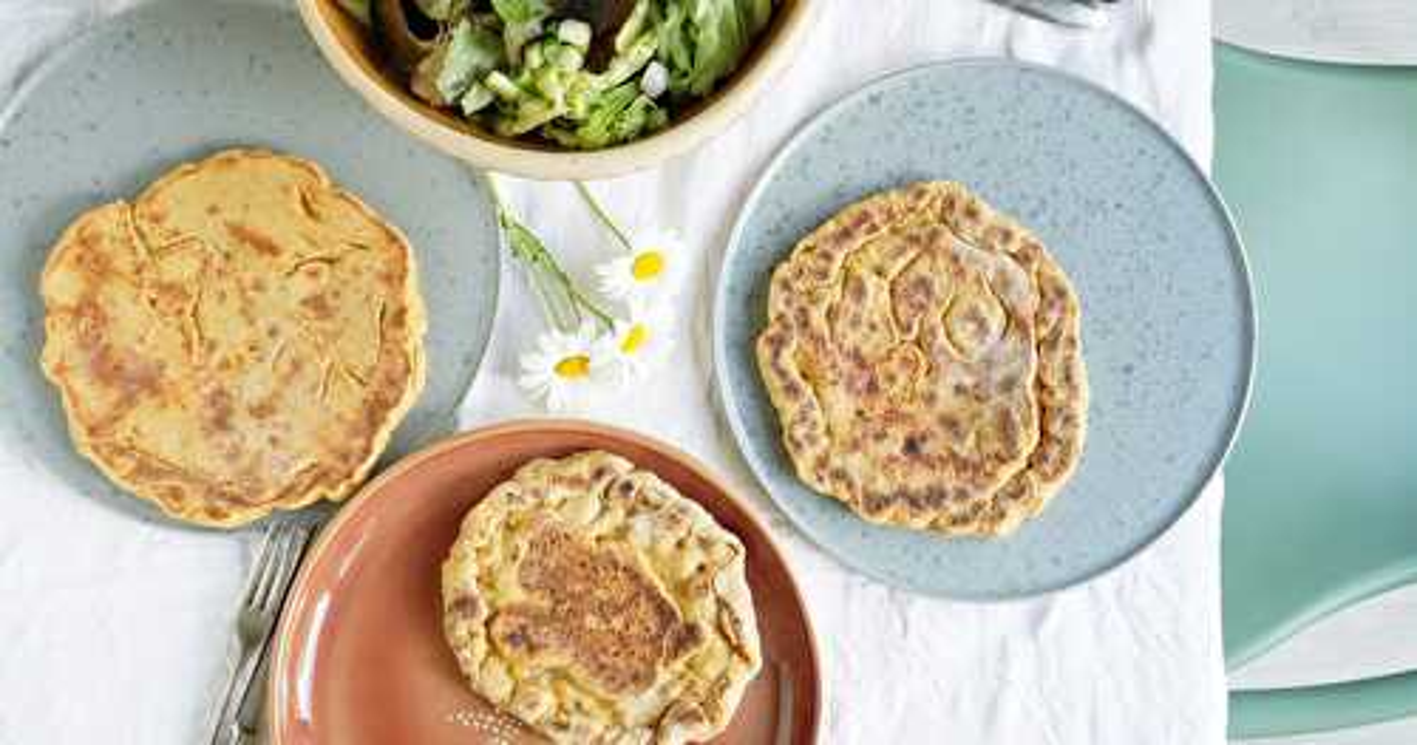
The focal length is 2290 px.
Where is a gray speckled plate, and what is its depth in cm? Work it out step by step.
Pixel: (1118, 281)
Edges: (874, 83), (1169, 525)
Size in the image = √((1169 - 874)² + (525 - 83)²) = 531 px
Actual size ≈ 27.2 cm
Distance = focal length × actual size / size in the image = 2290 × 27.2 / 531 = 117.3 cm
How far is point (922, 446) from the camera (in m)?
1.145
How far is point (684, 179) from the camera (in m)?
1.168
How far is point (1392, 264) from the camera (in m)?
1.231
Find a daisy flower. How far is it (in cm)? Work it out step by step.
Pixel: (636, 262)
Edges: (576, 182), (667, 298)
Size in the image = √((667 - 576)² + (298 - 182)²) = 147 px
Actual size ≈ 7.4 cm
Distance = focal length × actual size / size in the image = 2290 × 7.4 / 147 = 115.3 cm
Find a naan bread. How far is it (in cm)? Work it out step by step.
Pixel: (233, 338)
Edges: (43, 355), (423, 318)
Size in the image = √((423 - 43)² + (355 - 318)²) = 382 px
Actual size ≈ 18.5 cm
Distance = focal length × actual size / size in the image = 2290 × 18.5 / 382 = 110.9 cm
